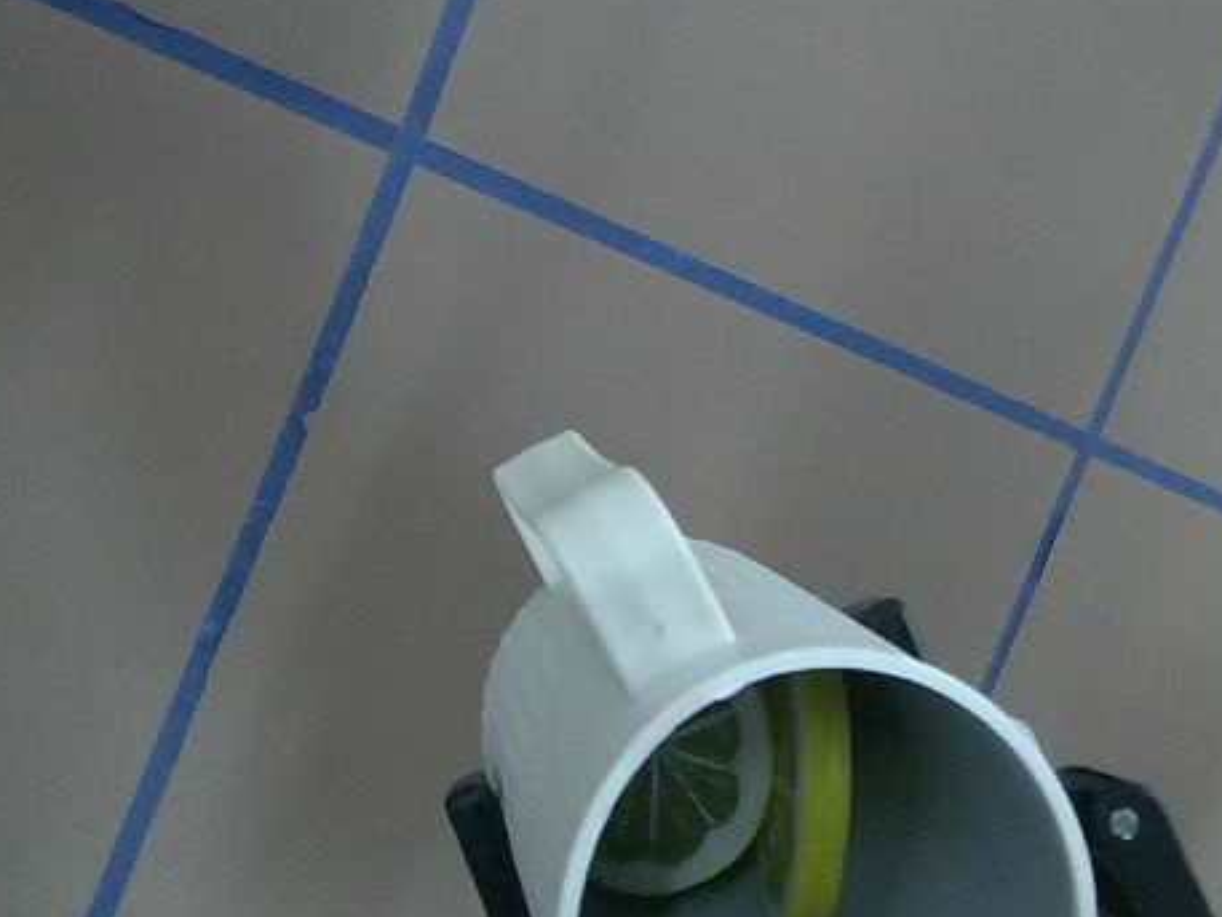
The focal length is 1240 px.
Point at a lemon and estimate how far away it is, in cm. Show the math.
Pixel: (685, 819)
Endpoints: (623, 892), (766, 719)
Apparent size = sqrt((766 - 623)**2 + (892 - 719)**2) = 224 px
Actual size ~ 4.2 cm
Depth = focal length * actual size / apparent size = 1240 * 4.2 / 224 = 23.2 cm
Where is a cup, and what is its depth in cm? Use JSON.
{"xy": [656, 621], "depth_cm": 18.2}
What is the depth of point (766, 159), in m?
0.507
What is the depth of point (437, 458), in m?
0.470
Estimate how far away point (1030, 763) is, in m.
0.193
